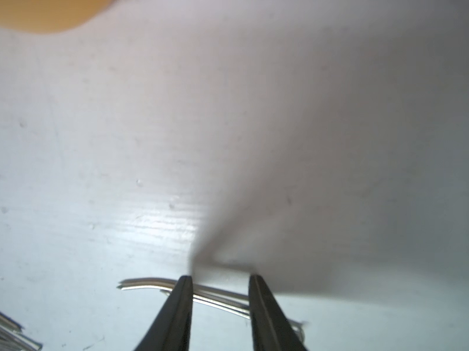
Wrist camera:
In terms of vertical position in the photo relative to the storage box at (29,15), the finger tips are further down.
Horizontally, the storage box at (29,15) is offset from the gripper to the left.
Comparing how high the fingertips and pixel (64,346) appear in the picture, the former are higher.
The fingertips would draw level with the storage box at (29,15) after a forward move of 0.029 meters.
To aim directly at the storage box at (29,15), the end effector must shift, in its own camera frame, up.
